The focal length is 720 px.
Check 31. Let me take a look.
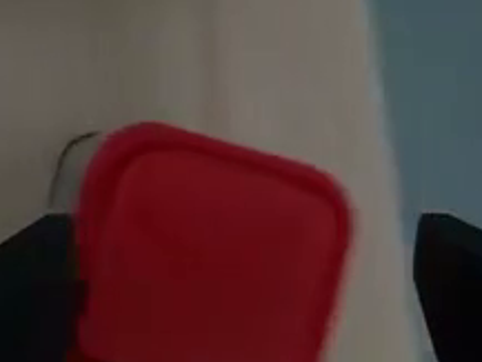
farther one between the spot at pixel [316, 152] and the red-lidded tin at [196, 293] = spot at pixel [316, 152]
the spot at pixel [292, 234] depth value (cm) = 12
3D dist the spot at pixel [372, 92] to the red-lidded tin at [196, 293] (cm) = 11
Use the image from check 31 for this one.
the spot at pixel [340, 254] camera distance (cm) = 12
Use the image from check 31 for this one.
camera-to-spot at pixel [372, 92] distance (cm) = 21
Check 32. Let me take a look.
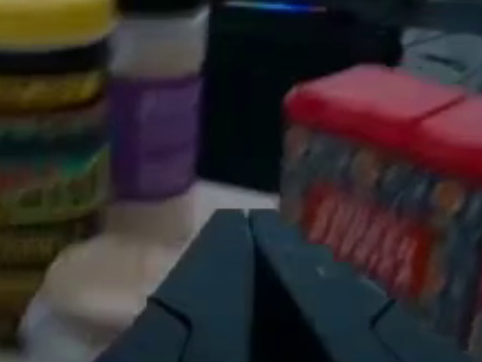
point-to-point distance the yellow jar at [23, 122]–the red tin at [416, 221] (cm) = 10
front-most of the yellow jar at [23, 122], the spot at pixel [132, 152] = yellow jar at [23, 122]
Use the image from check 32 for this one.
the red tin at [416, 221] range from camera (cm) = 19
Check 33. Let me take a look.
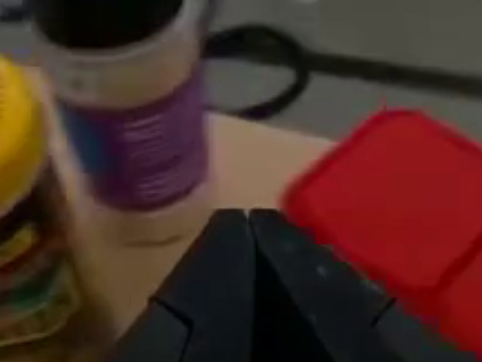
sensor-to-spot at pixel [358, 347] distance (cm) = 7
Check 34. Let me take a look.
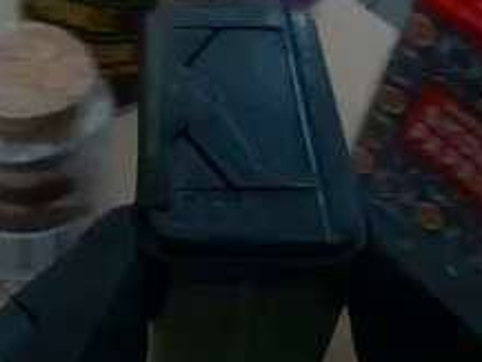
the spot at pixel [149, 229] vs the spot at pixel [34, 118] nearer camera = spot at pixel [149, 229]
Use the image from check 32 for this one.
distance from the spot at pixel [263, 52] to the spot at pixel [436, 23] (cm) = 74
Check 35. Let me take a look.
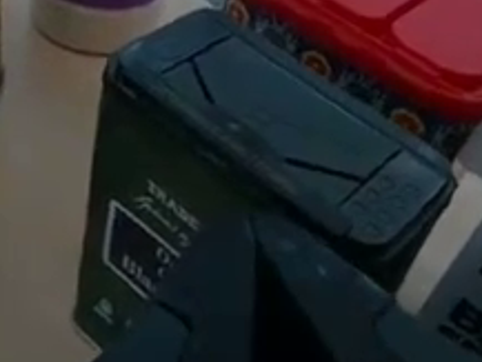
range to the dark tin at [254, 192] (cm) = 11
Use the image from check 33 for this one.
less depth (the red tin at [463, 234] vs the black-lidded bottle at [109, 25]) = red tin
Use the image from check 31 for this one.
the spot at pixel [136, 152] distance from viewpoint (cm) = 11
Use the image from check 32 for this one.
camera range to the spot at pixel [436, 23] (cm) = 246
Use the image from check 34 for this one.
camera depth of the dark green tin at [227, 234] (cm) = 9
